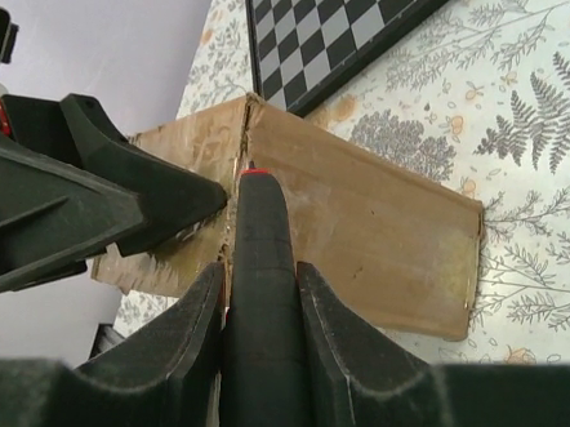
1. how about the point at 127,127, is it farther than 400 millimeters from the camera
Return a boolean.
true
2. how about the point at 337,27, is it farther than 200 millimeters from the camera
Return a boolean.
true
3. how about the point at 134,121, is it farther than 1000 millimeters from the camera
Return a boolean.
false
